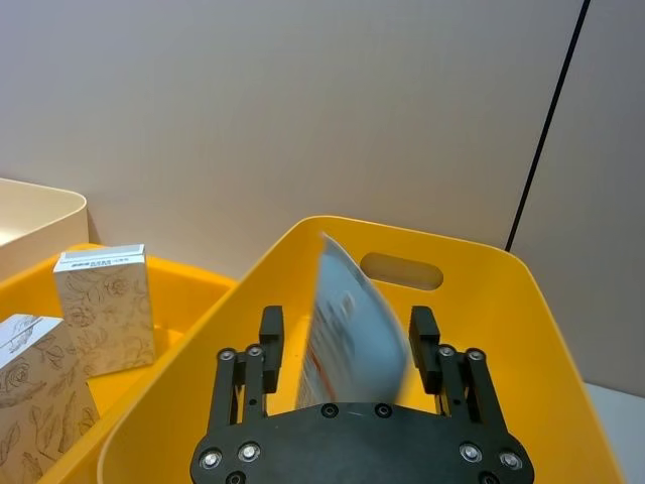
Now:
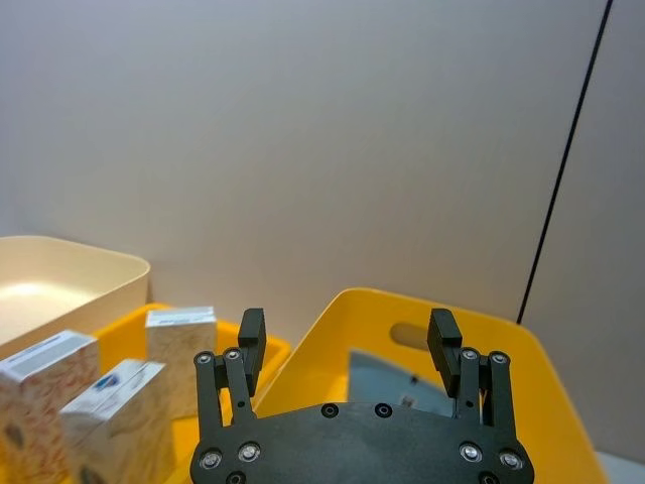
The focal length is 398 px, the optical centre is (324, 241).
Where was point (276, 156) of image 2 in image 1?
[215, 56]
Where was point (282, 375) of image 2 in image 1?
[210, 325]
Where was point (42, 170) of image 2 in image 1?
out of view
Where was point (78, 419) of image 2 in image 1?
out of view
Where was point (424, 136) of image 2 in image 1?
[397, 16]
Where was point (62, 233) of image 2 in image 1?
out of view
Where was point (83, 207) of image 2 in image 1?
out of view
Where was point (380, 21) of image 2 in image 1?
out of view
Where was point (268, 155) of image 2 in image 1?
[205, 55]
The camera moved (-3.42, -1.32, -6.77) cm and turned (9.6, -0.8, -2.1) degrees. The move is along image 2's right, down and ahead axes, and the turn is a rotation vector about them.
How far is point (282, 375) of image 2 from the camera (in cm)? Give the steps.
Same point in image 1: (210, 325)
Lens distortion: small
Without the rotation = (210, 325) rotated by (-9.6, 0.8, 2.1) degrees = (206, 393)
Shift in x = 206 − 282 = -76 px
Pixels from centre = 206 − 324 = -118 px
Depth = (focal length × move right − pixels from centre × move ahead) / shift = (398 × (-3.42) − (-118) × (-6.77)) / (-76) = (-1361.16 − 798.86) / (-76) = -2160.02 / (-76) = 28.4 cm
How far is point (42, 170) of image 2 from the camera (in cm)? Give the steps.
Same point in image 1: out of view, so can't triangulate
Depth by eye ≈ 56.8 cm
